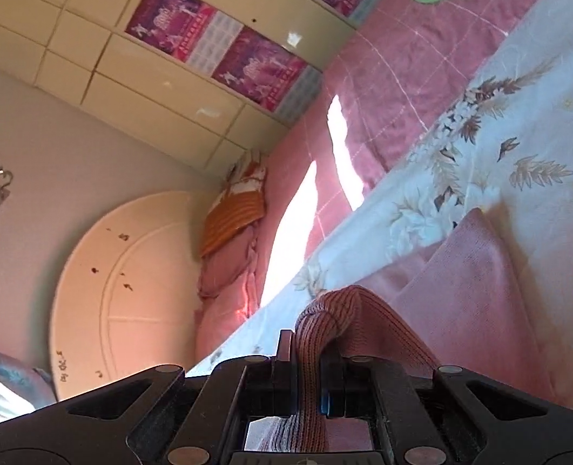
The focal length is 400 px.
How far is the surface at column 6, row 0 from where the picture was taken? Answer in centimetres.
~180.9 cm
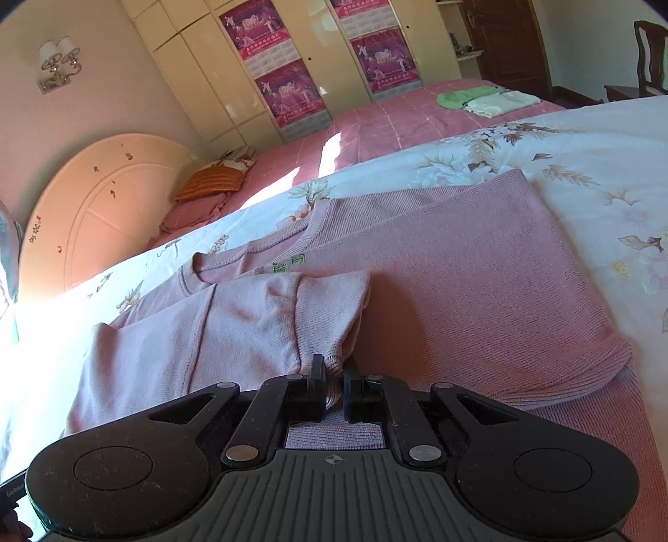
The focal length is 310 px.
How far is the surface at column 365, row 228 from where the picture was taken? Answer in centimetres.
~26.4 cm
